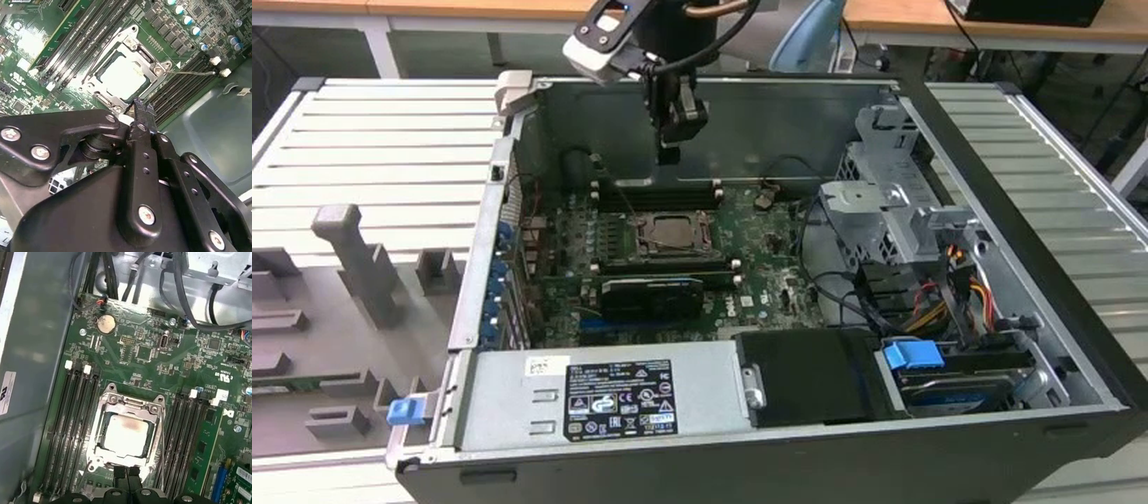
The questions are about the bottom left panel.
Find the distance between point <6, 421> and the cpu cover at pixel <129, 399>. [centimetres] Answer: 13.0 cm
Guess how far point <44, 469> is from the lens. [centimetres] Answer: 25.6 cm
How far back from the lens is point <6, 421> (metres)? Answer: 0.164 m
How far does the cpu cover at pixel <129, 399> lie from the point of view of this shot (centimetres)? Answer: 25.9 cm
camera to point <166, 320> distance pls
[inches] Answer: 10.6 in
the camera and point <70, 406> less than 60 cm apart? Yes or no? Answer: Yes
